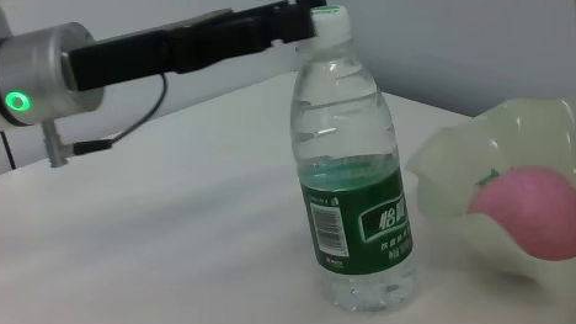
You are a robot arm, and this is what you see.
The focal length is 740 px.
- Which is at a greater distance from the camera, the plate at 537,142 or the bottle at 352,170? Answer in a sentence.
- Between the plate at 537,142 and the bottle at 352,170, the object deeper in the scene is the plate.
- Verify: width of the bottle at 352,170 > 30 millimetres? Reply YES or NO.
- YES
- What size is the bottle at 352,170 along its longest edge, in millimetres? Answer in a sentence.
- The longest side of the bottle at 352,170 is approximately 177 millimetres.
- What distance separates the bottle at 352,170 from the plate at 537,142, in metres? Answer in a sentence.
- The vector from the bottle at 352,170 to the plate at 537,142 has a length of 0.191 metres.
